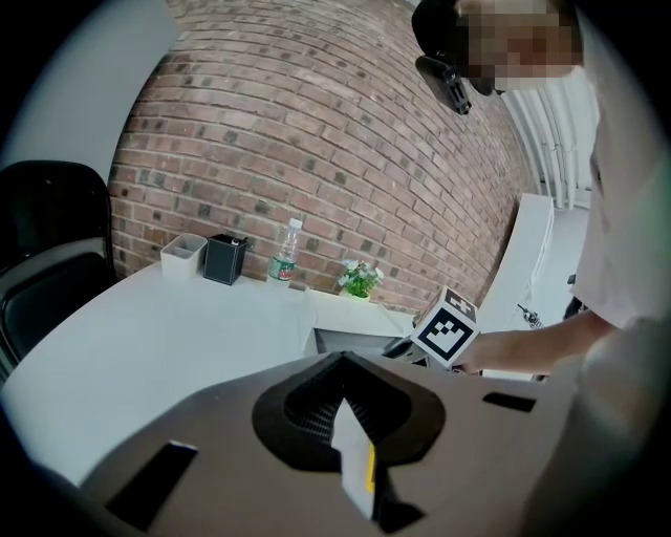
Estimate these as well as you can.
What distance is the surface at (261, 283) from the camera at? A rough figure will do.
48 centimetres.

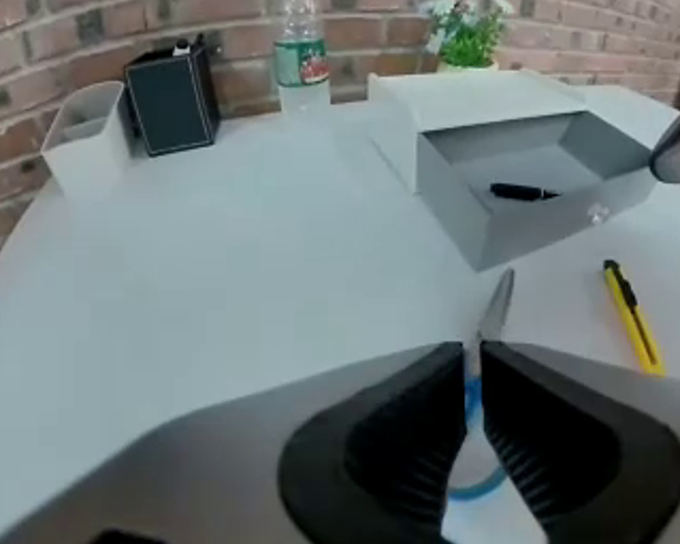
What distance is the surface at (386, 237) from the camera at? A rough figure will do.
26 centimetres.

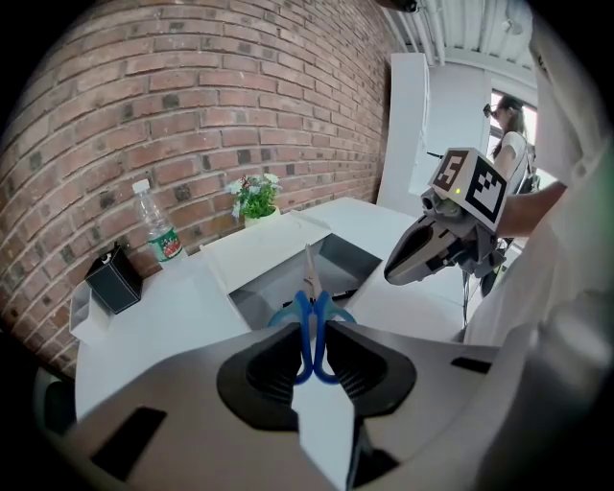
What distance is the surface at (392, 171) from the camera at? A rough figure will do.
98 centimetres.

